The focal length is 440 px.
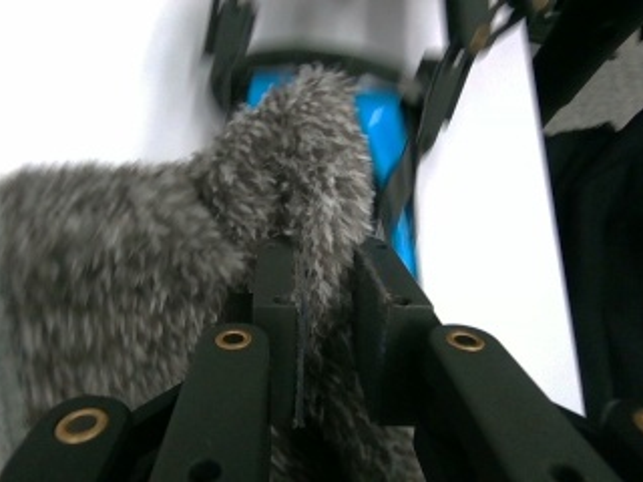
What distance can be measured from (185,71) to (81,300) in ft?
0.369

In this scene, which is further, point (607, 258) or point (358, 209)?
point (607, 258)

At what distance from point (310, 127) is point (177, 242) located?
40 mm

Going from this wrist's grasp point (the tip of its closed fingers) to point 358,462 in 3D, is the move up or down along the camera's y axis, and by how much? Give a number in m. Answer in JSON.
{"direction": "down", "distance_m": 0.036}

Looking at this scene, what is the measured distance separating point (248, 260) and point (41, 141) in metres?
0.104

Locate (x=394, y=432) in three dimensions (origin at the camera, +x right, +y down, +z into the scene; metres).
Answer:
(0.014, 0.037, 0.085)

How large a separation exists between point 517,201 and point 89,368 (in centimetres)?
16.7

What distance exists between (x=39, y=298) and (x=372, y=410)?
7.4cm

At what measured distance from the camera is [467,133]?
19.0 cm

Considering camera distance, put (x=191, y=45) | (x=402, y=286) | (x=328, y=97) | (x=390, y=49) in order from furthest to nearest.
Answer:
1. (x=390, y=49)
2. (x=191, y=45)
3. (x=328, y=97)
4. (x=402, y=286)

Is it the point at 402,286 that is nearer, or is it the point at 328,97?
the point at 402,286

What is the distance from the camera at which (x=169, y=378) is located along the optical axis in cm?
9.7

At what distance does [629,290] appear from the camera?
26.0cm

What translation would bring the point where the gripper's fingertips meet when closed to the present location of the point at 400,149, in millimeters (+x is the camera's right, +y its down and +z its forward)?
(26, -37, 34)

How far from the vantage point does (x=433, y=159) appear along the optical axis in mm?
182

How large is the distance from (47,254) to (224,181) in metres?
0.043

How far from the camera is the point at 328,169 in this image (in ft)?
0.317

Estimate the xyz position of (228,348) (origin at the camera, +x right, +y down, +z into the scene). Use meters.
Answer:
(-0.015, 0.017, 0.066)

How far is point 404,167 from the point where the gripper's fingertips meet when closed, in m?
0.051

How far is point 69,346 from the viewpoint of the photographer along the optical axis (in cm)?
9.1

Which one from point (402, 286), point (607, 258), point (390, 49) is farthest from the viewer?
point (607, 258)

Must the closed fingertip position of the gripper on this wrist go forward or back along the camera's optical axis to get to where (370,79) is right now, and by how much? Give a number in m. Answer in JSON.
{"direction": "forward", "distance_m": 0.041}

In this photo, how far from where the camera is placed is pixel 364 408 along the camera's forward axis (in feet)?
0.283

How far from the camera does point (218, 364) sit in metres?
0.062

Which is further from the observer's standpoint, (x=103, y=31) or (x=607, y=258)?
(x=607, y=258)

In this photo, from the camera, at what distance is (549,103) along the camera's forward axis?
486 mm

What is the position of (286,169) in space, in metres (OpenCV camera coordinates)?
(-0.008, -0.016, 0.099)
